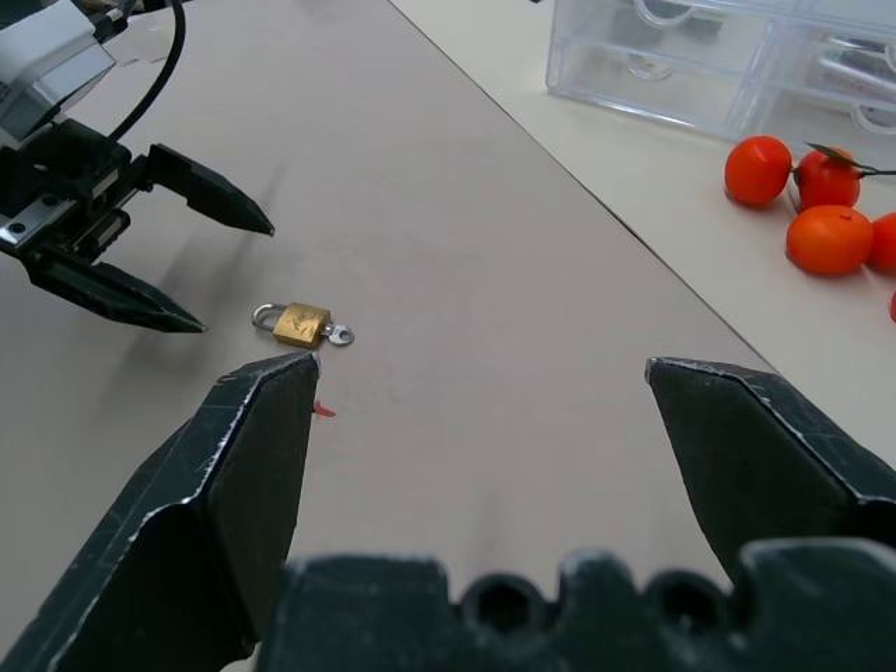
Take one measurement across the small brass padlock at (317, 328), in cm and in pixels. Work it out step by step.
Real size ≈ 5.7 cm
Edge pixels: (252, 315), (353, 336)
Size in the image = √((353 − 252)² + (336 − 315)²) = 103 px
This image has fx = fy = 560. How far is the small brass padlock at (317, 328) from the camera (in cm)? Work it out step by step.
Distance = focal length × real size ÷ size in the image = 560 × 5.7 ÷ 103 = 31.0 cm
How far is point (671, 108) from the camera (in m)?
0.42
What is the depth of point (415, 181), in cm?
38.3
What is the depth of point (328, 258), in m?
0.33
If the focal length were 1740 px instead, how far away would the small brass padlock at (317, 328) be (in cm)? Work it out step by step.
Distance = focal length × real size ÷ size in the image = 1740 × 5.7 ÷ 103 = 96.3 cm
